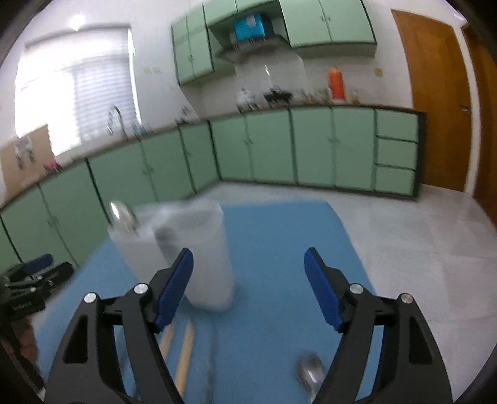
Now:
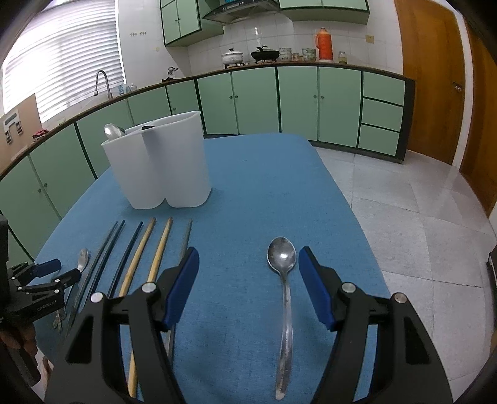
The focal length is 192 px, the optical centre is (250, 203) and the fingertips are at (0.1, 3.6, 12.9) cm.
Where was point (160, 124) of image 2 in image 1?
[175, 222]
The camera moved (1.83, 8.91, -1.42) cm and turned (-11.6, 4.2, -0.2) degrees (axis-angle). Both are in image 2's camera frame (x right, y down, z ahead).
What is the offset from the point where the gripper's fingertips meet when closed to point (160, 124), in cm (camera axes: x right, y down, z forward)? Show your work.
Same point in image 1: (175, 222)
Lens distortion: too large to triangulate
Estimated depth: about 23.5 cm
Right of the camera: about -12.9 cm
Down from the camera: about -11.4 cm
Offset = (right, down, depth) - fingertips = (-12.9, -11.4, 23.5) - (0.1, 3.6, 12.9) = (-13.0, -15.0, 10.6) cm
Would closing now pinch that exact spot? no
